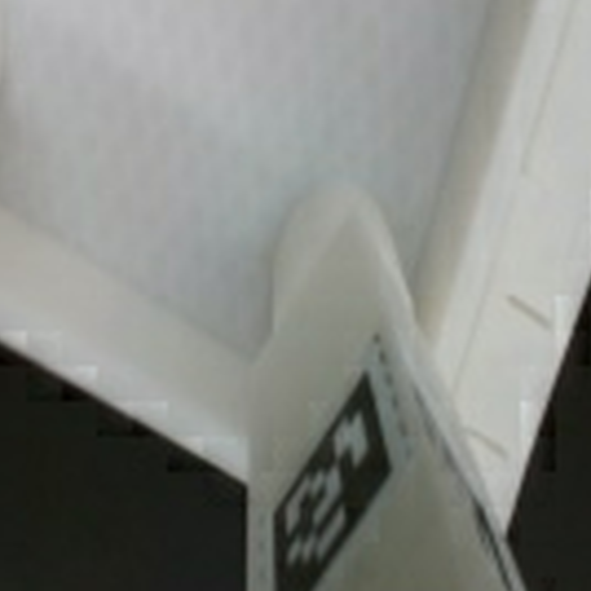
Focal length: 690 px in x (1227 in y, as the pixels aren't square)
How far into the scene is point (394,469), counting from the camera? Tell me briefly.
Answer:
Around 9.2cm.
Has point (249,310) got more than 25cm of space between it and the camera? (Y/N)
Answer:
N
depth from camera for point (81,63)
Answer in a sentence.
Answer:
It's about 16.9cm away.
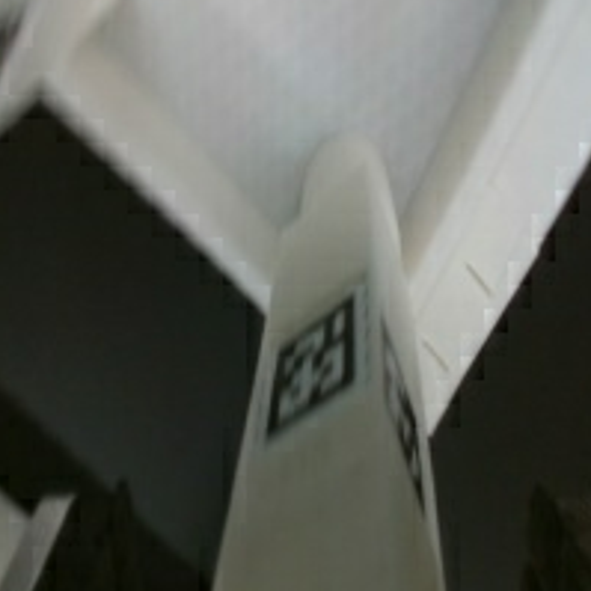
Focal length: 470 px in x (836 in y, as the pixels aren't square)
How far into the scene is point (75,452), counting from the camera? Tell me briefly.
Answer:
Around 21.6cm.
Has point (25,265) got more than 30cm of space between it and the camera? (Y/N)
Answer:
N
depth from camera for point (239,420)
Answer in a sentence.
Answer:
It's about 20.6cm away.
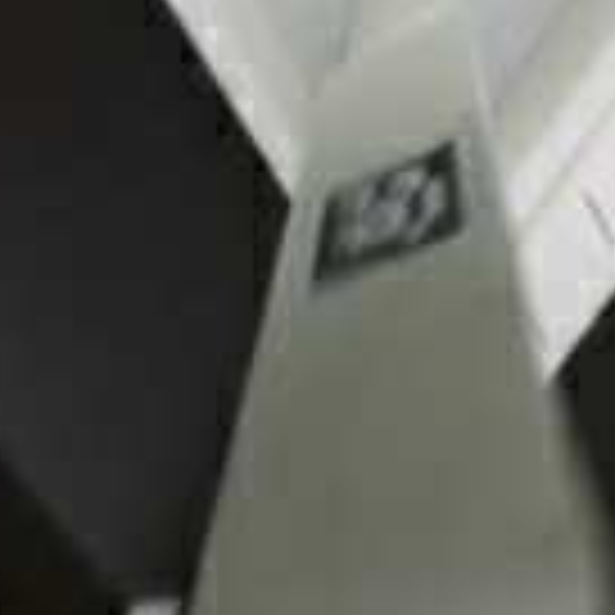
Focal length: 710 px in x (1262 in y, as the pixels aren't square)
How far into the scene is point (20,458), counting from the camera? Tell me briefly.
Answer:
Around 21.8cm.
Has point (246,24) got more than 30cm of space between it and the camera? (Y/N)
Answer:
N
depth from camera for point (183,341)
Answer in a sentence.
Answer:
It's about 20.4cm away.
